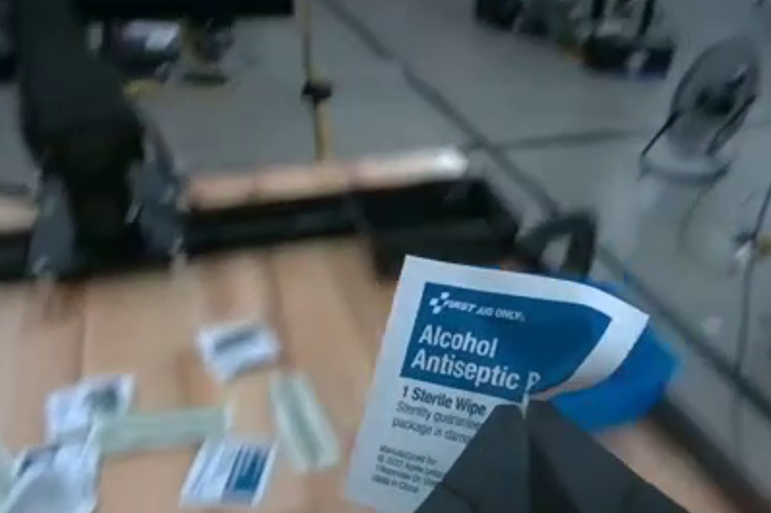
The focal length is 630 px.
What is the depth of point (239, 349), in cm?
49.1
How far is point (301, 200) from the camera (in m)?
0.653
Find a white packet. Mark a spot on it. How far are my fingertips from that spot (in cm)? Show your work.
Where the fingertips would meet: pixel (524, 429), depth ≈ 10.9 cm
White packet: pixel (95, 397), depth ≈ 43.8 cm
Ahead = object depth − fingertip depth = 43.8 − 10.9 = 32.9 cm
Right of the fingertips ≈ -26.9 cm
Down from the fingertips ≈ 3.5 cm
Straight-line distance = √(ahead² + right² + down²) = √(32.9² + (-26.9)² + 3.5²) = 42.6 cm
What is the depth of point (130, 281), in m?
0.551
